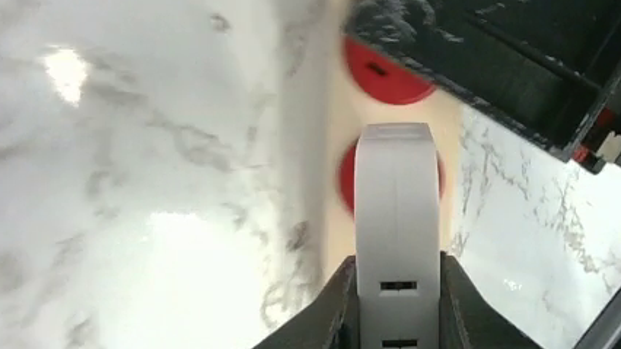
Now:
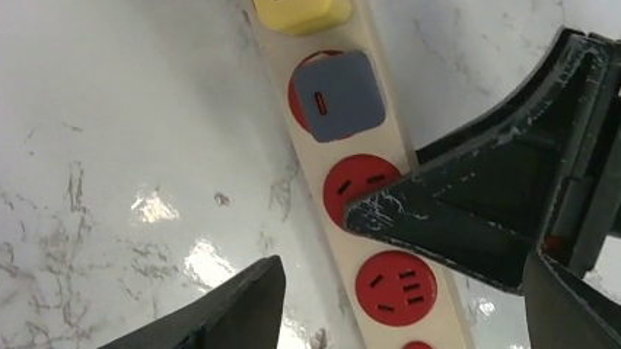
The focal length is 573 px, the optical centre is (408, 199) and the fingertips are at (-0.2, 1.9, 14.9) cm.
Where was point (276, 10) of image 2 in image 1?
out of view
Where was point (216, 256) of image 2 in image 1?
[196, 94]
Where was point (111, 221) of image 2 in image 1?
[60, 5]
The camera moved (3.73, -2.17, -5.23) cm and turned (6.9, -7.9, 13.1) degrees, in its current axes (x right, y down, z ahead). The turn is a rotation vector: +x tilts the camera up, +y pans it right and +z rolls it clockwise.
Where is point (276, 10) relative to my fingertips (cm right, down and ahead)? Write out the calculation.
In image 1: out of view, so can't triangulate
Depth by eye: about 18.7 cm
Right of the camera = (x - centre x) * depth / focal length = (276 - 408) * 18.7 / 573 = -4.3 cm
Down from the camera = (y - centre y) * depth / focal length = (10 - 199) * 18.7 / 573 = -6.2 cm
Offset = (right, down, depth) - fingertips = (-4.3, -6.2, 18.7) - (-0.2, 1.9, 14.9) = (-4.1, -8.1, 3.8) cm
If I closed now, would that point be between the fingertips? no
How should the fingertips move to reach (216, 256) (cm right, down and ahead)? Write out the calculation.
In image 1: (196, 94)
Lens distortion: small
Corrected for the turn = (196, 94) rotated by (-6.9, 7.9, -13.1) degrees = (274, 206)
Parallax in x = 274 - 216 = 58 px
Pixels from centre = 274 - 408 = -134 px
Depth = (focal length * move right - pixels from centre * move ahead) / parallax = (573 * 3.73 - (-134) * (-5.23)) / 58 = (2137.29 - 700.82) / 58 = 1436.47 / 58 = 24.8 cm
Right of the camera = (x - centre x) * depth / focal length = (216 - 408) * 24.8 / 573 = -8.3 cm
Down from the camera = (y - centre y) * depth / focal length = (256 - 199) * 24.8 / 573 = 2.5 cm
Offset = (right, down, depth) - fingertips = (-8.3, 2.5, 24.8) - (-0.2, 1.9, 14.9) = (-8.1, 0.6, 9.9) cm
If I closed now, would that point be between the fingertips? no
